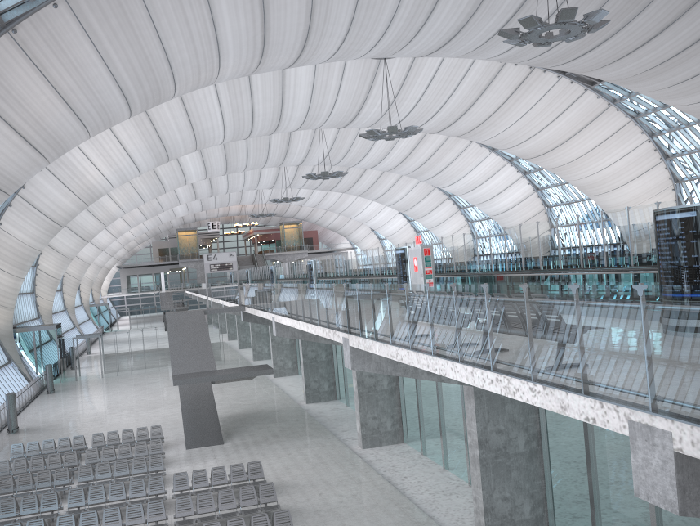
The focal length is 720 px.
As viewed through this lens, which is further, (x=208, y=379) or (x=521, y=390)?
(x=208, y=379)

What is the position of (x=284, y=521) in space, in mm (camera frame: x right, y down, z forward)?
(-1507, 5952, 16704)

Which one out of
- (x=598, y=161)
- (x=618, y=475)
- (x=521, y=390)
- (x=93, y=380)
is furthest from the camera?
(x=598, y=161)

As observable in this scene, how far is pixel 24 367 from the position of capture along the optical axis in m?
48.0

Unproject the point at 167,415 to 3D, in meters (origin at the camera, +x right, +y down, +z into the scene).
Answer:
(-8.84, 7.34, 34.94)

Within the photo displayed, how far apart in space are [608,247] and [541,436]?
4.56 m

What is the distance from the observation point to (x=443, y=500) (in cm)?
1958

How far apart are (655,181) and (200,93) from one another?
34450 mm

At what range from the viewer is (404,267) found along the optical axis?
870 inches

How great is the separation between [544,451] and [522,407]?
3.69ft

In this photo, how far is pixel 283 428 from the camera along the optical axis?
29833mm

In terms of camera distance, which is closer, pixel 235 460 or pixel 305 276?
pixel 235 460

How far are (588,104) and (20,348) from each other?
141 feet

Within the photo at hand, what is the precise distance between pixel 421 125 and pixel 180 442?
33.5 m

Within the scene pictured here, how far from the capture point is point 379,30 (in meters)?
32.7

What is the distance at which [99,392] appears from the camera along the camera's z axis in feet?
146

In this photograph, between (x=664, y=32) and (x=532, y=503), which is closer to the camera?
(x=532, y=503)

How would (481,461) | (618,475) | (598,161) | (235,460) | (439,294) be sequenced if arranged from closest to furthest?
(439,294), (618,475), (481,461), (235,460), (598,161)

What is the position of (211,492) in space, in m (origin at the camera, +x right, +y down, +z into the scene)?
(-3.97, 6.58, 20.82)

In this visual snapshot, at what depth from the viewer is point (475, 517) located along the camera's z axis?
16504 millimetres

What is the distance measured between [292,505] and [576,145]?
1655 inches

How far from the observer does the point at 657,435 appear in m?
5.92

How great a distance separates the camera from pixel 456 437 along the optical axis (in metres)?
21.4
